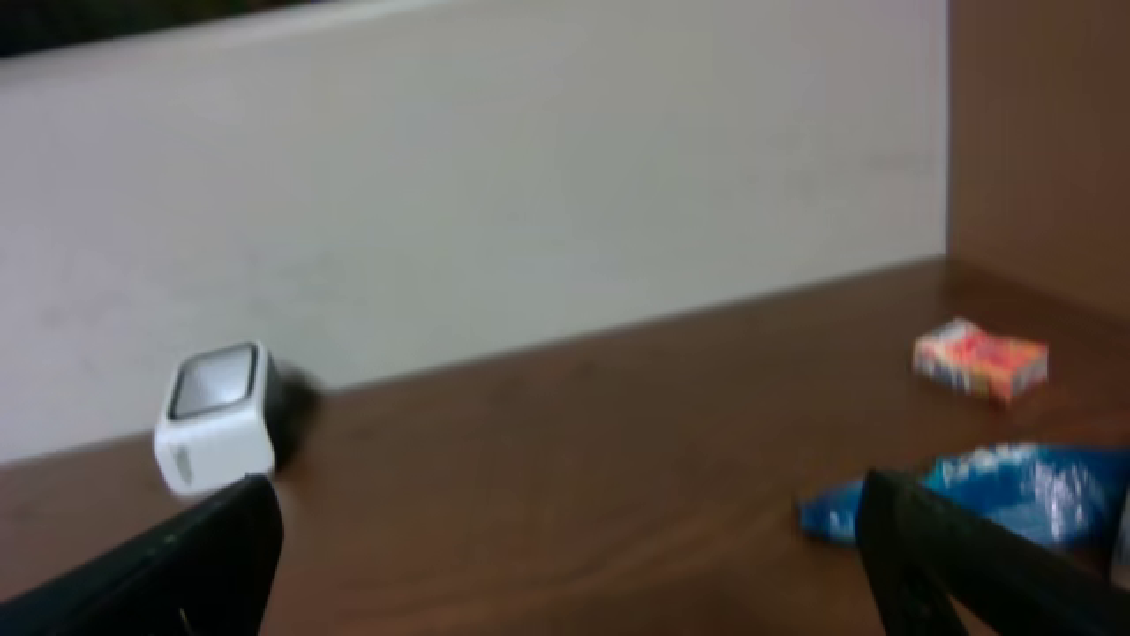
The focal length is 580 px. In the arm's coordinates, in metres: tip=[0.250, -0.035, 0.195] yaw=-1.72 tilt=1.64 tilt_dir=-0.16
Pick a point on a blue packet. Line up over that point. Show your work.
Blue packet: pixel (1042, 488)
Where the gripper would land: below the picture
Error right in the picture ≈ 0.224 m
Error up in the picture ≈ 0.177 m
Picture right, in the arm's axes = (cos(yaw), sin(yaw)) = (cos(-1.72), sin(-1.72)) = (-0.149, -0.989)
Picture up, in the arm's axes = (-sin(yaw), cos(yaw)) = (0.989, -0.149)
Move = error right · picture right + error up · picture up = 0.224 · (-0.149, -0.989) + 0.177 · (0.989, -0.149) = (0.142, -0.248) m
New position = tip + move = (0.250, -0.035) + (0.142, -0.248) = (0.392, -0.283) m
Distance to move = √(0.142² + (-0.248)²) = 0.286 m
Lined up already (within 0.02 m)? 0.286 ≥ 0.02, so no
